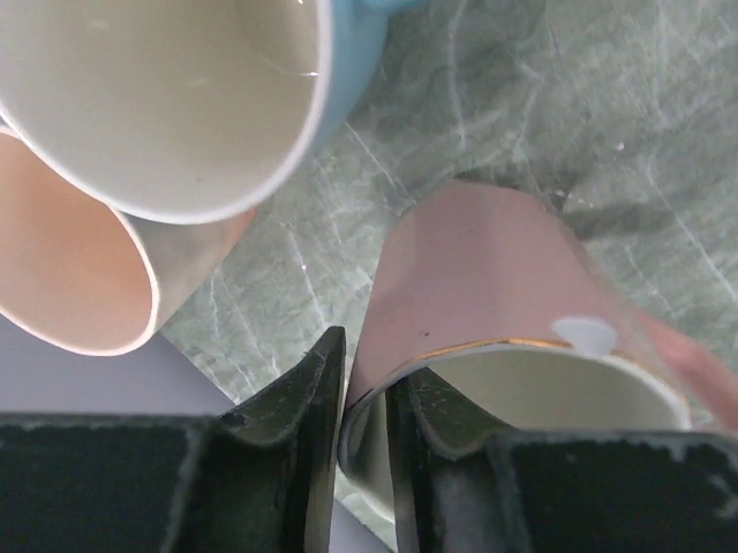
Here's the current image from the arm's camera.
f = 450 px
The light blue cup seen at [165, 106] is positioned to the gripper's left.
Seen from the camera, the light blue cup seen at [165, 106] lies at a depth of 0.13 m.
The axial distance from the jaws to the tan cup seen at [96, 275] is 0.04 m.
Measured against the claw, the tan cup seen at [96, 275] lies left.
